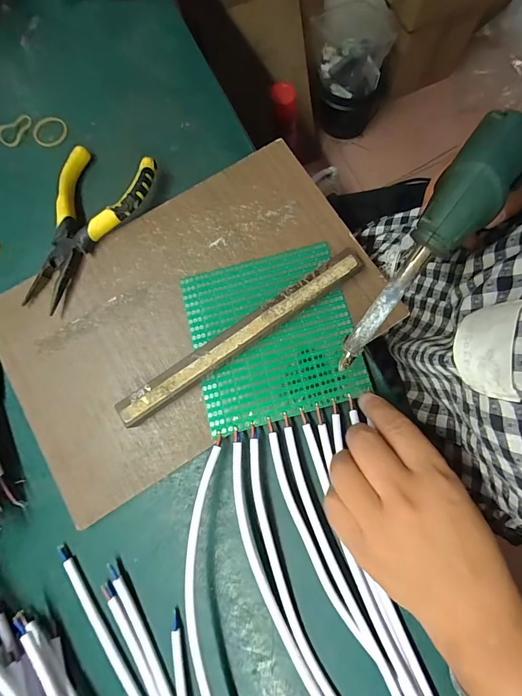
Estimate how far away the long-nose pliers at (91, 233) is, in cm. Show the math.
Edge pixels: (80, 146), (27, 304)
True span parallel to the image plane ≈ 14.3 cm
Span in pixels = √((80 - 27)² + (304 - 146)²) = 167 px
Focal length ≈ 350 px
Distance from the camera = focal length · true span / span in pixels = 350 · 14.3 / 167 = 30.0 cm
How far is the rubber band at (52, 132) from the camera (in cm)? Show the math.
Edge pixels: (31, 131), (68, 131)
True span parallel to the image plane ≈ 3.5 cm
Span in pixels = 68 - 31 = 37 px
Distance from the camera = focal length · true span / span in pixels = 350 · 3.5 / 37 = 33.1 cm
